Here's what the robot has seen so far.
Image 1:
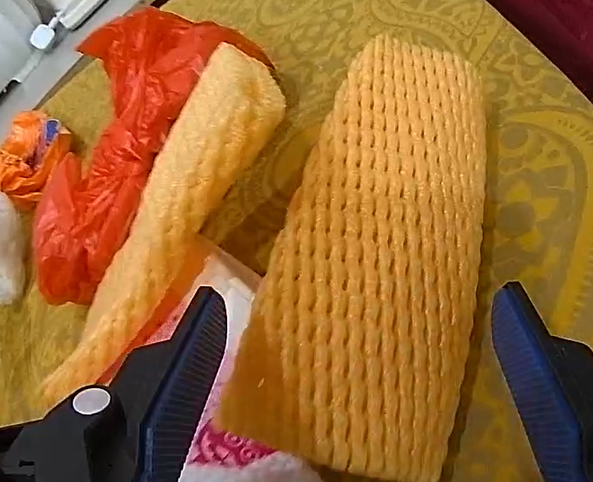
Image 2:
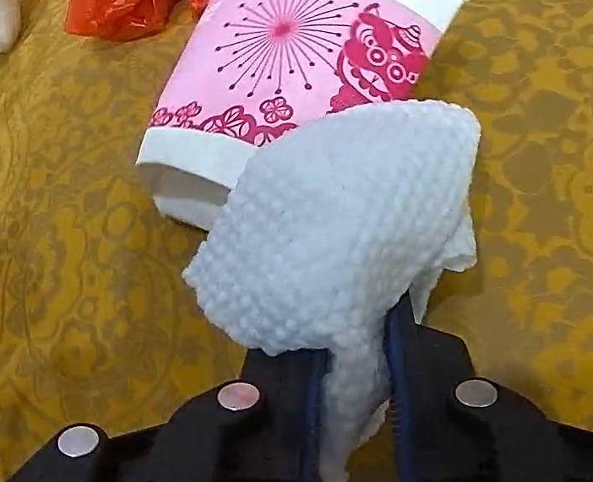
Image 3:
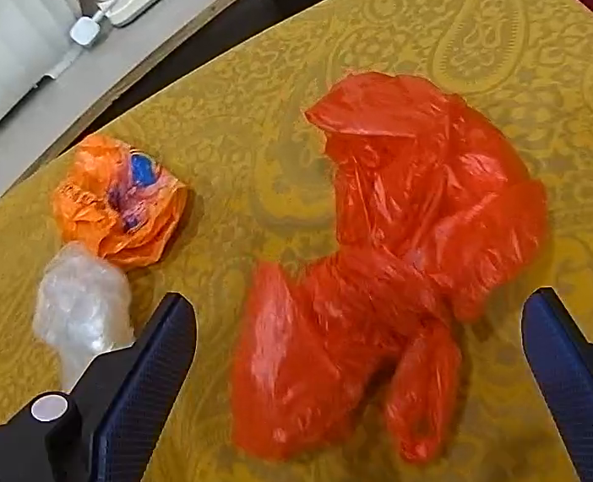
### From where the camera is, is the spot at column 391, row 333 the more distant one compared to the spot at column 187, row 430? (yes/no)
no

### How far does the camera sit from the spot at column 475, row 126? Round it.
Looks like 19 cm.

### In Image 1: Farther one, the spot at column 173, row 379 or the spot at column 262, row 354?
The spot at column 262, row 354 is deeper.

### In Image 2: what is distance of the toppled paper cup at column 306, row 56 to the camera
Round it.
13 cm.

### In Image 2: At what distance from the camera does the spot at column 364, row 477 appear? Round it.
It's 12 cm away.

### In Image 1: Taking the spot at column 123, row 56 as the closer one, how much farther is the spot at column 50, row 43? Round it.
44 cm more distance.

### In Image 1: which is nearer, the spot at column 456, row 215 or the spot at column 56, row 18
The spot at column 456, row 215 is nearer.

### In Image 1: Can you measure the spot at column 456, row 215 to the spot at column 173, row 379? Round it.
Looks like 9 cm.

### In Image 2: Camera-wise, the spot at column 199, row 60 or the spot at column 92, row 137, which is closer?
The nearer one is the spot at column 199, row 60.

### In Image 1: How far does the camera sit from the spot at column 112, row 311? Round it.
15 cm, roughly.

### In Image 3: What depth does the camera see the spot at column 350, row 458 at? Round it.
Estimated at 20 cm.

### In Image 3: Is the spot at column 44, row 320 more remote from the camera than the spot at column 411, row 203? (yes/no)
yes

